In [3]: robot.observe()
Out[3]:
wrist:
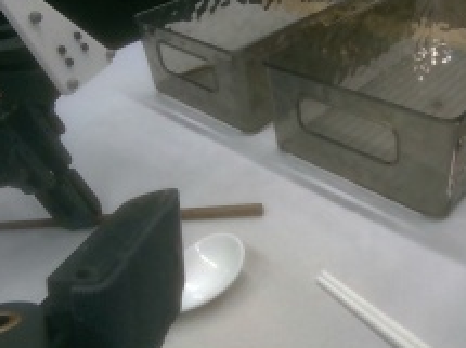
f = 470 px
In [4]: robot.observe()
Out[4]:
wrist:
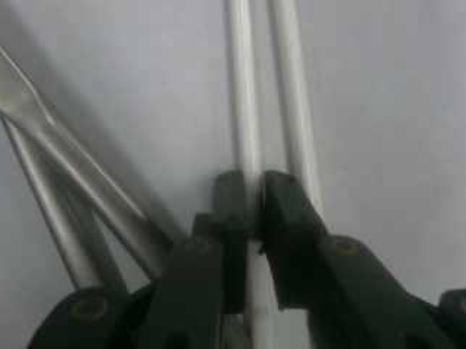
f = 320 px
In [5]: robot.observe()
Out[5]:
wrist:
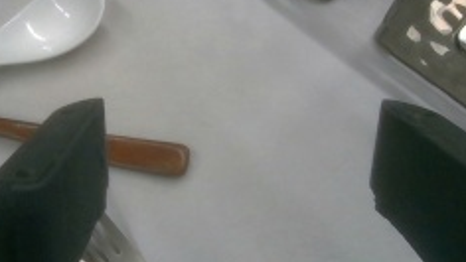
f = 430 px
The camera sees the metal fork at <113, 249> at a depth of 18 centimetres.
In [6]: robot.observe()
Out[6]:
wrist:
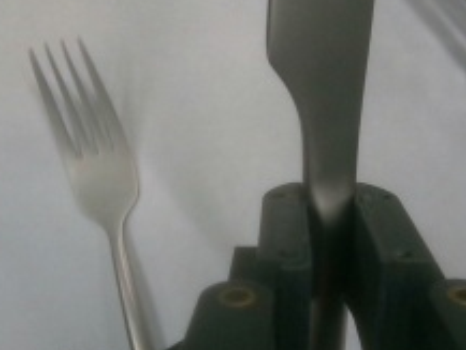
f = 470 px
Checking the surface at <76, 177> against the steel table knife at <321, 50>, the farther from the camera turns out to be the surface at <76, 177>.
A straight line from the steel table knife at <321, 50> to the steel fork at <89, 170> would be 12 centimetres long.
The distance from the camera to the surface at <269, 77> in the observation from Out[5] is 23 centimetres.
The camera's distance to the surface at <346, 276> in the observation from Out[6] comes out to 9 centimetres.
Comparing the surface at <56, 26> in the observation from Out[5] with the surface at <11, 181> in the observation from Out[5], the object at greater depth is the surface at <56, 26> in the observation from Out[5].
